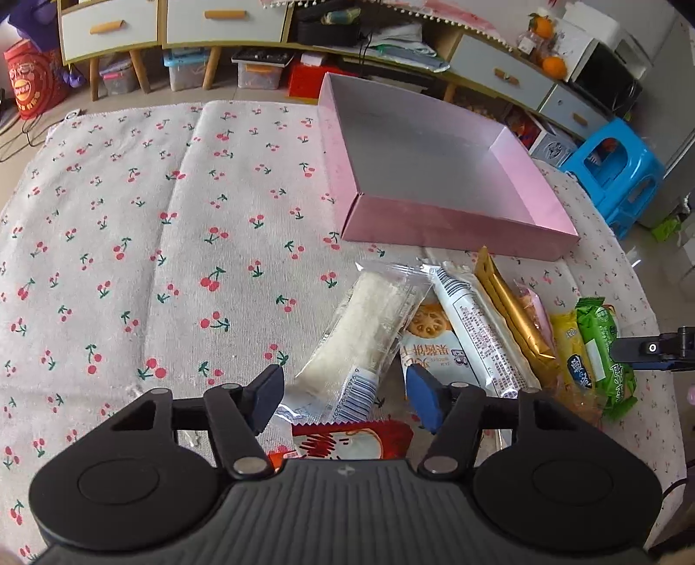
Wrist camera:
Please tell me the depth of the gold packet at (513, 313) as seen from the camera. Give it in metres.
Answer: 0.186 m
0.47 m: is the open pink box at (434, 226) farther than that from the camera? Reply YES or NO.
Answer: NO
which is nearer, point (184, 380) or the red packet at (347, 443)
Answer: The red packet at (347, 443)
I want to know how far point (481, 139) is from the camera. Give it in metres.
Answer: 0.372 m
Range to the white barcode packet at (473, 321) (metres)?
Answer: 0.184 m
